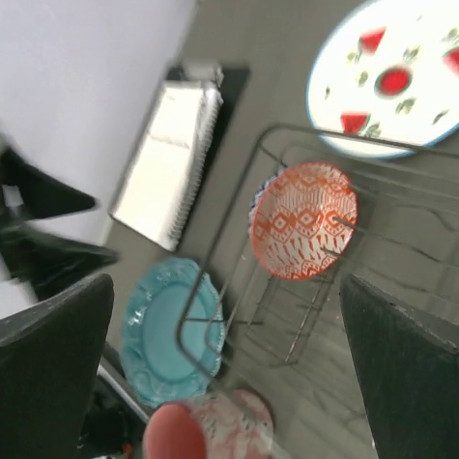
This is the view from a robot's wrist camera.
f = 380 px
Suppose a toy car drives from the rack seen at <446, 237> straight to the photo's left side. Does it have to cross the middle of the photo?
yes
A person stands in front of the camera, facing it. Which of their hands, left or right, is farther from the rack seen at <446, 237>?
right
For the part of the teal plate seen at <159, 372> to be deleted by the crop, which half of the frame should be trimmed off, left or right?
left
